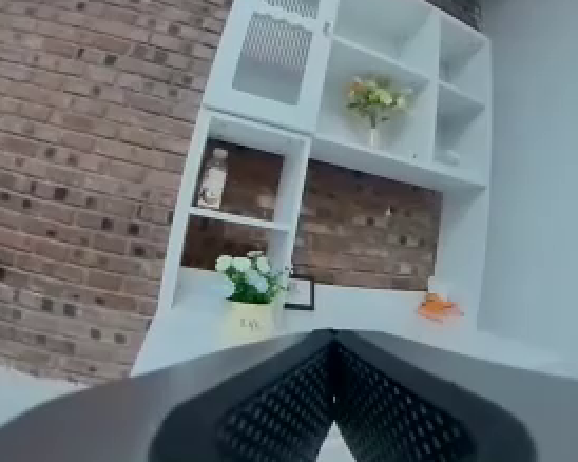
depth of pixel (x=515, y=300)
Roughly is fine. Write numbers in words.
One hundred nineteen centimetres.

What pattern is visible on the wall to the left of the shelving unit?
A brick pattern

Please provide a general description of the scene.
A white shelving unit with open compartments and a cabinet door stands above a white surface, against a patterned wall. Floral arrangements, a bottle, a small dark frame and an orange item are placed on it. Dark gripper fingers are visible at the bottom of the view.

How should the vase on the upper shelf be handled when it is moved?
Gently, keeping it upright

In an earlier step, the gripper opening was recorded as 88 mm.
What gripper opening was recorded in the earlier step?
The recorded gripper opening was 88 mm.

